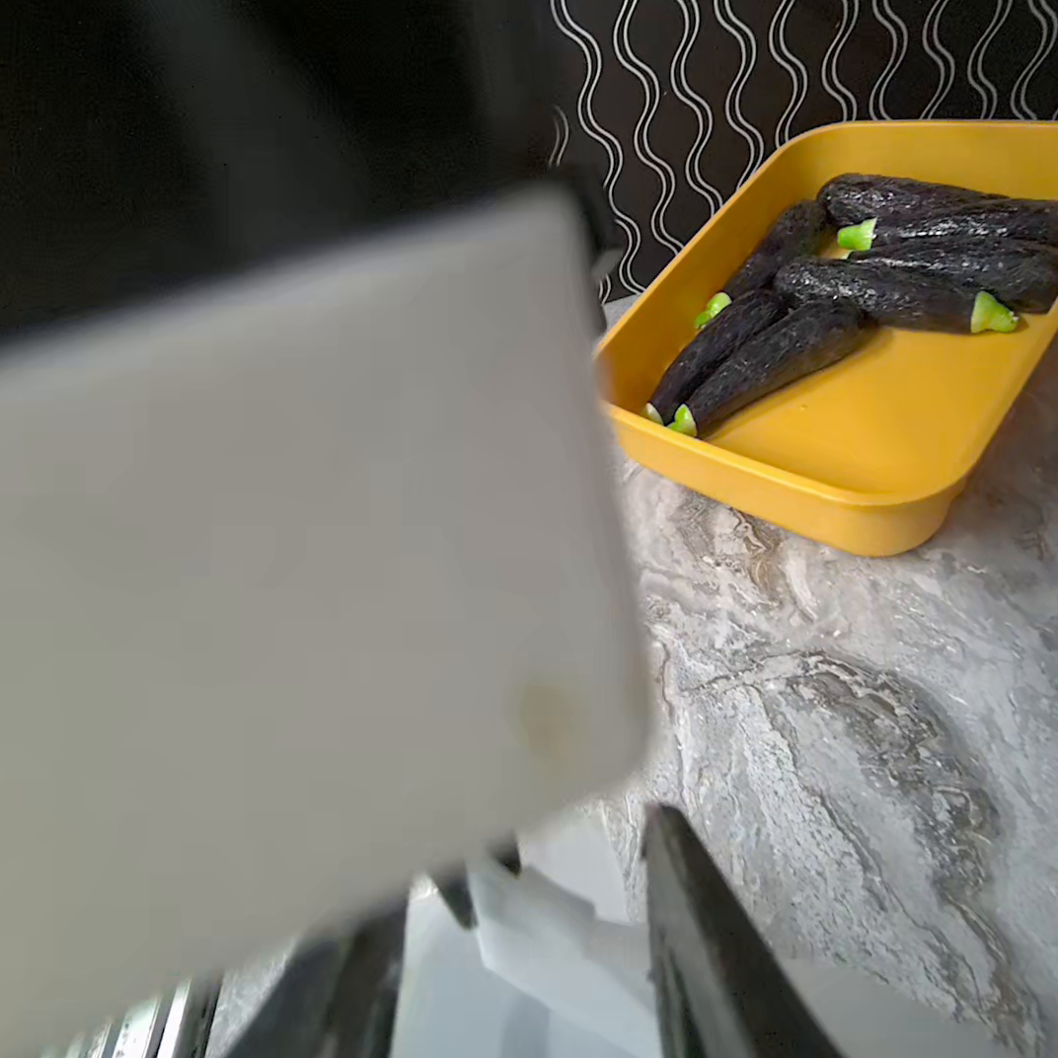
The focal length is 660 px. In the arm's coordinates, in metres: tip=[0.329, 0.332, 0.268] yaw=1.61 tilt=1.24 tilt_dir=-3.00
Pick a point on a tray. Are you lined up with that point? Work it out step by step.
Tray: at (874, 501)
Spot straight below the gripper: (708, 1050)
Error right in the picture ≈ 0.124 m
Error up in the picture ≈ 0.199 m
Picture right, in the arm's axes = (cos(yaw), sin(yaw)) = (cos(1.61), sin(1.61)) = (-0.039, 0.999)
Picture up, in the arm's axes = (-sin(yaw), cos(yaw)) = (-0.999, -0.039)
Move = error right * picture right + error up * picture up = 0.124 * (-0.039, 0.999) + 0.199 * (-0.999, -0.039) = (-0.204, 0.116) m
Target = tip + move = (0.329, 0.332) + (-0.204, 0.116) = (0.125, 0.448) m
Distance to move = sqrt((-0.204)^2 + 0.116^2) = 0.235 m
Lined up (within 0.02 m)? 0.235 >= 0.02, so no
